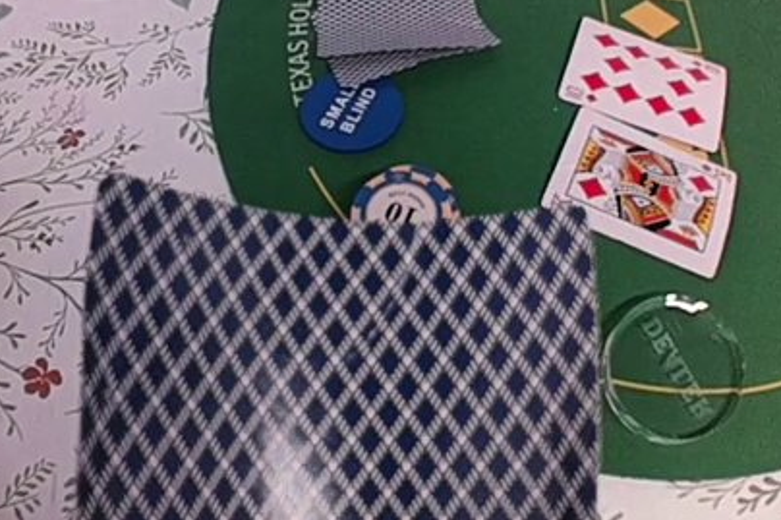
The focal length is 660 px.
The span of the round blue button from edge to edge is 5 centimeters.
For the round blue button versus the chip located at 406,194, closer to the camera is the chip.
